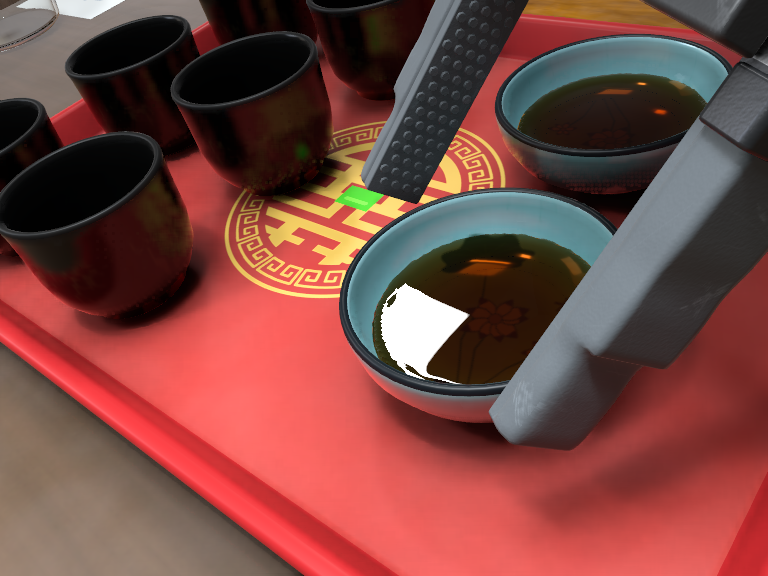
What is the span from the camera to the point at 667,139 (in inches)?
8.96

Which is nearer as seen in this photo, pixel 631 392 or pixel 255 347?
pixel 631 392

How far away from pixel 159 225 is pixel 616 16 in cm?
169.7

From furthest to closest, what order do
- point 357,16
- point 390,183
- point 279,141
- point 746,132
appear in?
point 357,16 → point 279,141 → point 390,183 → point 746,132

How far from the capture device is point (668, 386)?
0.658 ft

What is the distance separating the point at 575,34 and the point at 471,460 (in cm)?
22.4

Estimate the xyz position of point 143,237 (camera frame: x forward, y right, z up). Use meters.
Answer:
(0.249, -0.083, 0.017)

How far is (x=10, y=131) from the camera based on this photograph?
335 millimetres

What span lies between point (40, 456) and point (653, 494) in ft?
0.621

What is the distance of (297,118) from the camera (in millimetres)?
287

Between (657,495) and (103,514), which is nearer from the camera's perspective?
(657,495)

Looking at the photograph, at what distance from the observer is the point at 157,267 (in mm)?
258

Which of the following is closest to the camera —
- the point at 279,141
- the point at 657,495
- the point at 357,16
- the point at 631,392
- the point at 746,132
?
the point at 746,132

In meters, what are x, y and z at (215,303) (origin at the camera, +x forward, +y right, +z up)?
(0.271, -0.063, -0.006)

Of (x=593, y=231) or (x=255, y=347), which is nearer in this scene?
(x=593, y=231)

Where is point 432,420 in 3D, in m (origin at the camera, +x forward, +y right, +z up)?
(0.210, 0.014, -0.038)

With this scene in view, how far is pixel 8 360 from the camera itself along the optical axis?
279 millimetres

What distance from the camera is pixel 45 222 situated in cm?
27.8

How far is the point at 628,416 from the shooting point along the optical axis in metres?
0.197

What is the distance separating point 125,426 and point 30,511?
0.045m

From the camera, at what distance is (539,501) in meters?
0.184

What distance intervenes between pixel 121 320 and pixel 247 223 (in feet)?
0.213

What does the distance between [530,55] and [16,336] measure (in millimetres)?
258
